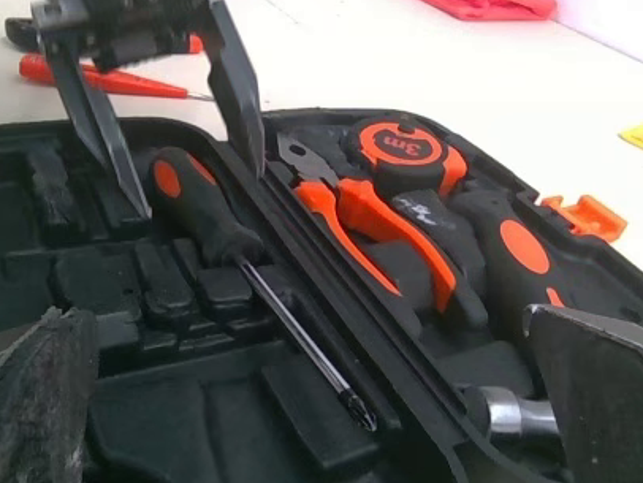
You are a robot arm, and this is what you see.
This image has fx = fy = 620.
### For pixel 228,368 and pixel 639,472, whose distance to the camera is larger? Reply in plain English.
Comparing pixel 639,472 and pixel 228,368, the more distant object is pixel 228,368.

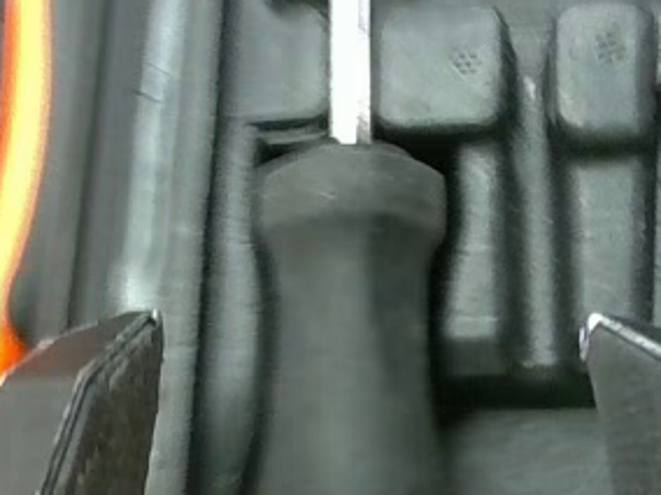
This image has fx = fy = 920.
### For pixel 10,389 and pixel 327,447, whose distance to the camera is larger? Reply in plain English.
Comparing pixel 327,447 and pixel 10,389, the more distant object is pixel 327,447.

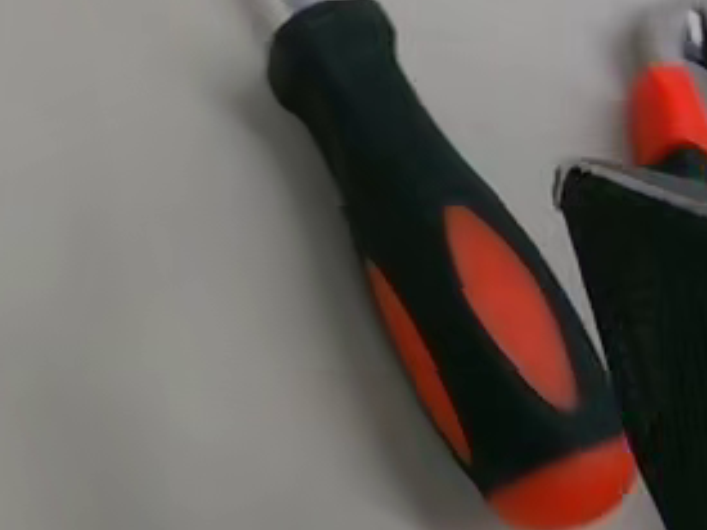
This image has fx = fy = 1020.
### For pixel 325,225 and pixel 528,433, whose distance to the camera is larger? Reply in plain English.
Comparing pixel 528,433 and pixel 325,225, the more distant object is pixel 325,225.

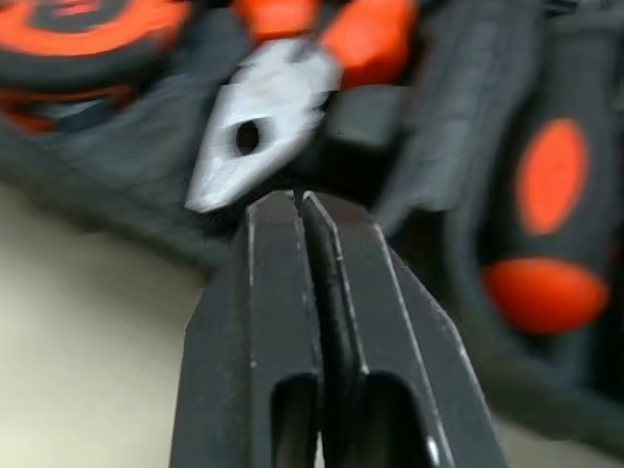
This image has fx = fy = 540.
### For pixel 62,104 and pixel 594,28, whose distance to the camera is larger? Reply in plain English.
Comparing pixel 594,28 and pixel 62,104, the more distant object is pixel 594,28.

